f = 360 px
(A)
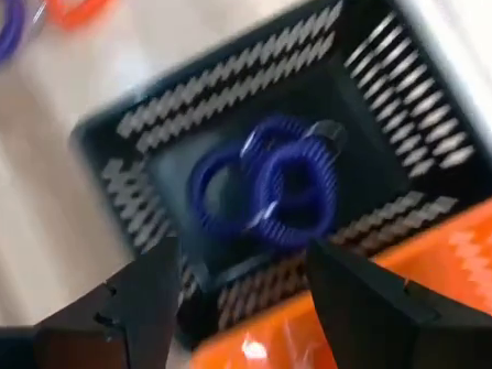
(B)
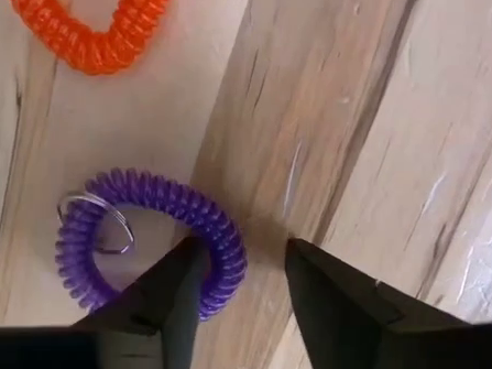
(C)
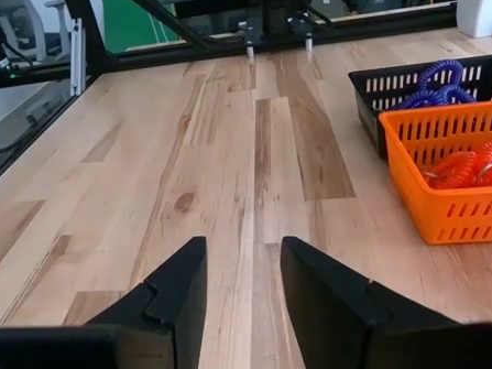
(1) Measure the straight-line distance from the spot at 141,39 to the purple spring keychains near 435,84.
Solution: That's roughly 104.5 centimeters.
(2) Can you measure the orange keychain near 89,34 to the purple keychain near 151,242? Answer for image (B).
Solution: It's about 5.4 centimeters.
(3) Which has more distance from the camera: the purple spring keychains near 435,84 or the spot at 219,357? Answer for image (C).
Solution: The purple spring keychains near 435,84, I'd say.
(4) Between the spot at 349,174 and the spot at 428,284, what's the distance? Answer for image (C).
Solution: About 12.8 centimeters apart.
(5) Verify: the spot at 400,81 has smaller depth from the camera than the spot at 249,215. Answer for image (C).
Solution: Nope
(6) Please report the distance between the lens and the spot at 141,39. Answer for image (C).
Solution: Roughly 119.2 centimeters.
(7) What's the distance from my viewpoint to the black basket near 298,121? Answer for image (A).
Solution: Roughly 20.3 centimeters from the viewpoint.
